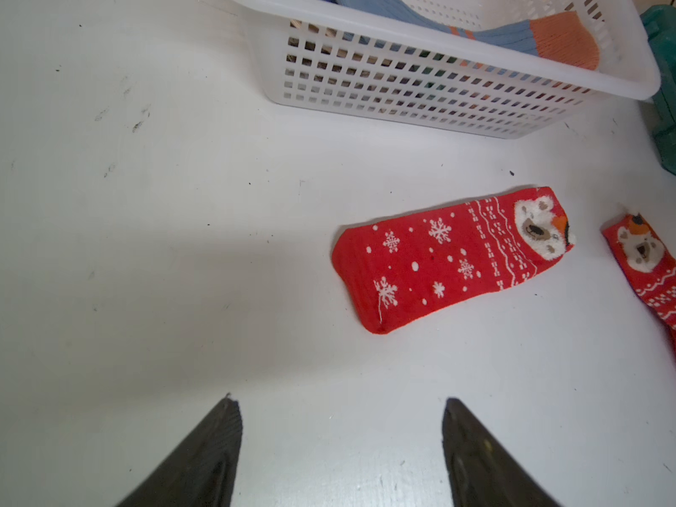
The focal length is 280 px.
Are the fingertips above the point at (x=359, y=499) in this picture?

Yes.

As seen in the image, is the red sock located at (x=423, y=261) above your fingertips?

Yes.

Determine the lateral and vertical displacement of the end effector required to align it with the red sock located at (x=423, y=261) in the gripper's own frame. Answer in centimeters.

6.8 cm to the right, 2.6 cm down.

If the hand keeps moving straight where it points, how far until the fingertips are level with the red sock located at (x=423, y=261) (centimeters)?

14.5 cm.

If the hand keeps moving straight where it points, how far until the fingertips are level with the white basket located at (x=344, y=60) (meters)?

0.159 m.

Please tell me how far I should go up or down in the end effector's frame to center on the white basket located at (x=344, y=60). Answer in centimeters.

10.9 cm up.

